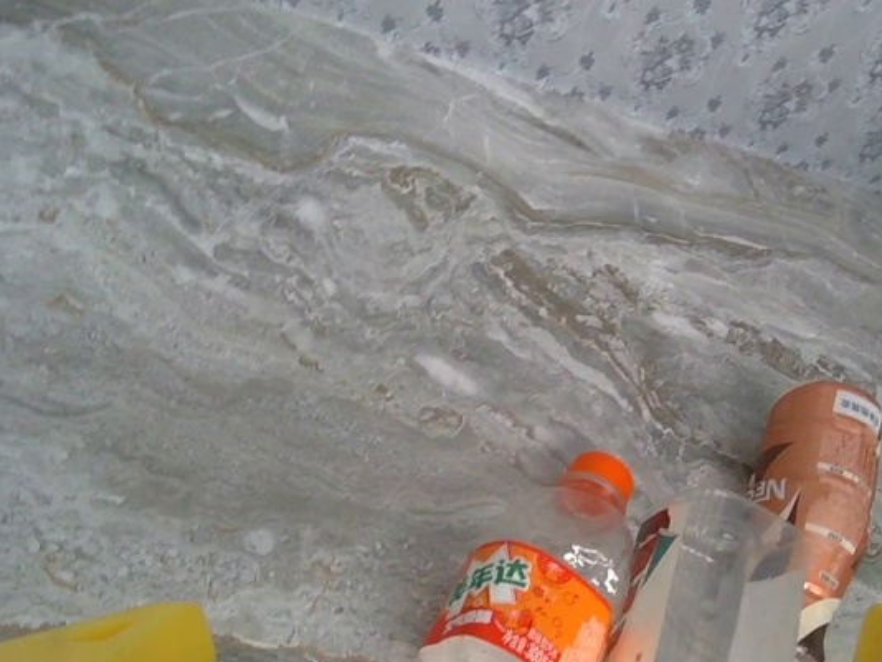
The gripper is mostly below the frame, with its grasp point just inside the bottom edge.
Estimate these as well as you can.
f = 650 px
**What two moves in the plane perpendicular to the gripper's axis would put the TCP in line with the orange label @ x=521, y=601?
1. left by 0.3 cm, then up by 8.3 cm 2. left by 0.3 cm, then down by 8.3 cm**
2

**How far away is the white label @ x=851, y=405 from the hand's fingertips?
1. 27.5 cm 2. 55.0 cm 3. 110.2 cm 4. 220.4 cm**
1

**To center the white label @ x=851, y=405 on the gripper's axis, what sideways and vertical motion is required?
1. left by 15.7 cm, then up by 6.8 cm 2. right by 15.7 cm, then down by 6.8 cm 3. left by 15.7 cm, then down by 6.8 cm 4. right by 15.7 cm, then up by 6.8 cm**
2

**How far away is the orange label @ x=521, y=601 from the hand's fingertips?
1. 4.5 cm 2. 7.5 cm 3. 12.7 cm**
3

